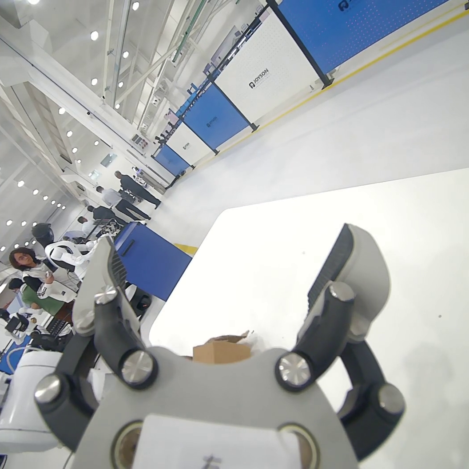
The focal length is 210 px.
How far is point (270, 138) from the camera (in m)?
3.08
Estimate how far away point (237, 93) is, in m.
3.57
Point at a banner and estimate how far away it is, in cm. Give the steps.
Pixel: (269, 69)
Opposite edges: (227, 95), (296, 45)
Apparent size = √((296 − 227)² + (95 − 45)²) = 85 px
Physical size ≈ 130.4 cm
Distance = focal length × physical size ÷ apparent size = 210 × 130.4 ÷ 85 = 322.2 cm
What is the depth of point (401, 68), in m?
1.75
